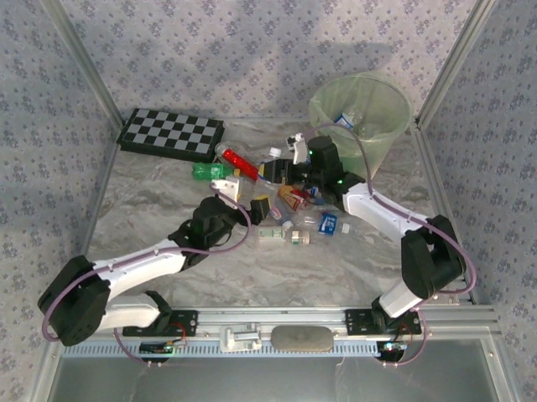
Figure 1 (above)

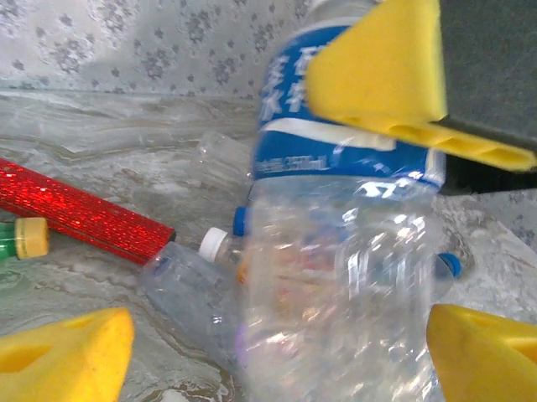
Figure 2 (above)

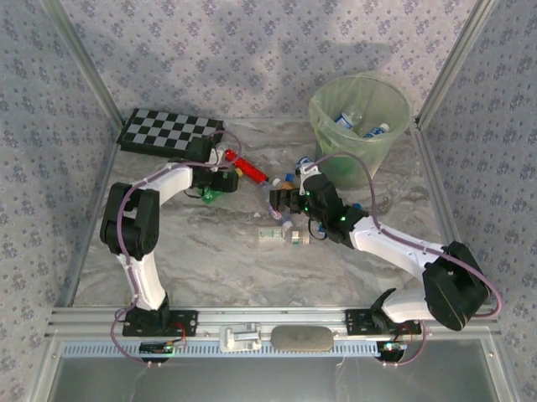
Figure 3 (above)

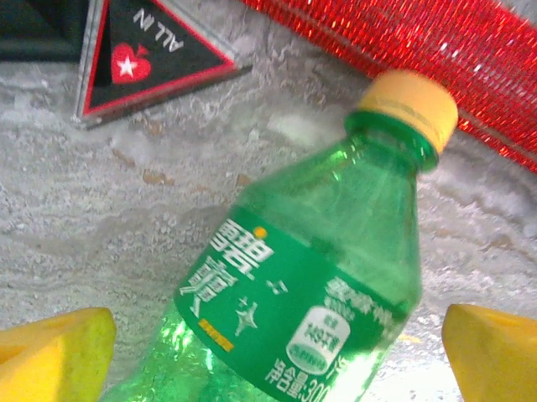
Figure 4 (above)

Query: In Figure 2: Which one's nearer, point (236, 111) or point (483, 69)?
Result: Point (483, 69) is nearer.
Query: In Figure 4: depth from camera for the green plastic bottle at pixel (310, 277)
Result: About 77mm from the camera.
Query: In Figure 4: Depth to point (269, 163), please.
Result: Around 133mm.
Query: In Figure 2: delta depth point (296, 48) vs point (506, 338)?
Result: It's 36mm deeper.
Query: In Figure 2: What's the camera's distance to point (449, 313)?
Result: I'd estimate 80mm.
